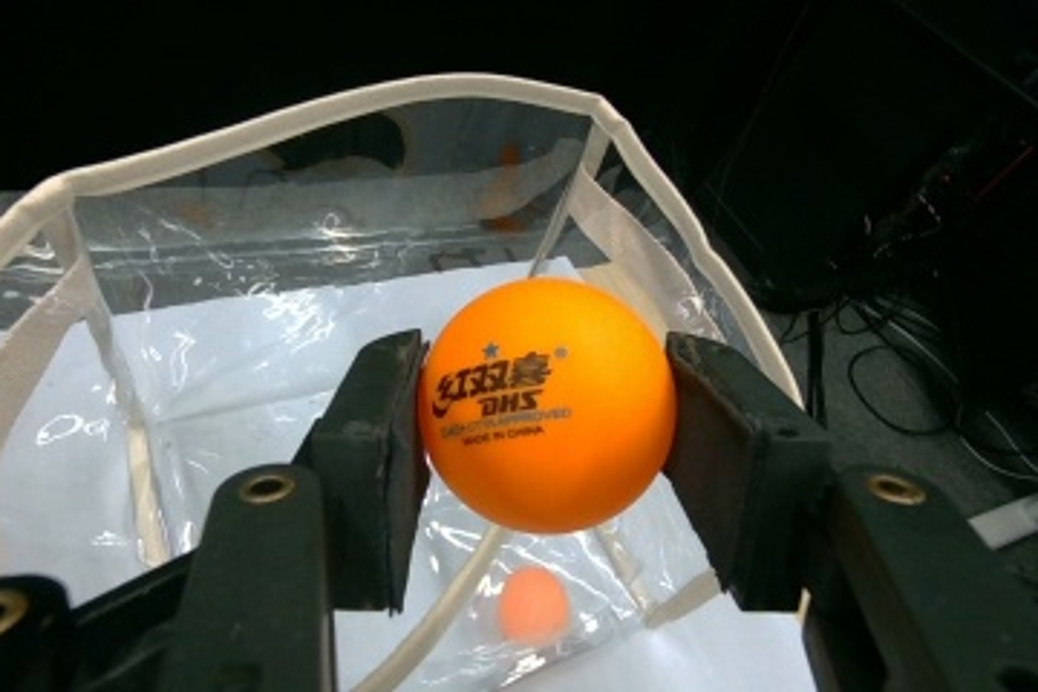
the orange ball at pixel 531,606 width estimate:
3.4 centimeters
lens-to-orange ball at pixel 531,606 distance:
31.9 centimeters
